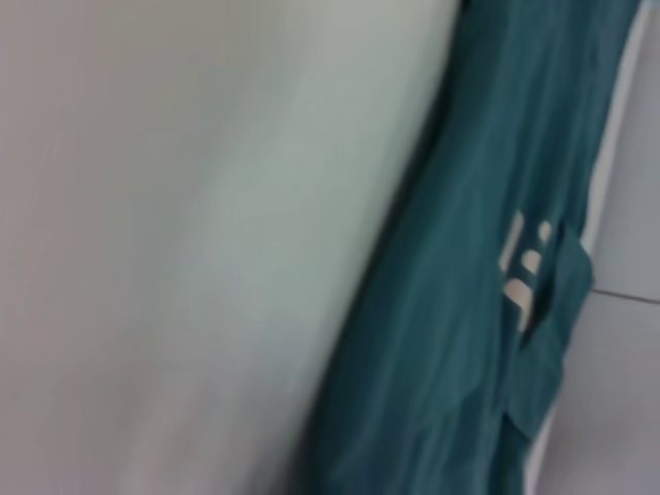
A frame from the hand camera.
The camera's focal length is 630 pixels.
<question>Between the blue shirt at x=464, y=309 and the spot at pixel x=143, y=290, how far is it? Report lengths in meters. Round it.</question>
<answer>Approximately 0.18 metres.</answer>
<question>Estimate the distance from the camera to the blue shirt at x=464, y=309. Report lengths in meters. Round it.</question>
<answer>Approximately 0.26 metres.</answer>
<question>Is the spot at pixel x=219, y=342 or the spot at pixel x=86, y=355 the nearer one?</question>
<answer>The spot at pixel x=86, y=355.</answer>
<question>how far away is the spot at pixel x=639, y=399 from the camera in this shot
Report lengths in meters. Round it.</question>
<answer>Approximately 0.86 metres.</answer>
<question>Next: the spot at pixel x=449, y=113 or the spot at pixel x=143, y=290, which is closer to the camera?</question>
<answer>The spot at pixel x=143, y=290.</answer>
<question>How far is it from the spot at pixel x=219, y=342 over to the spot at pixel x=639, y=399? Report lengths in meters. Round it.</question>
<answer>Approximately 0.88 metres.</answer>
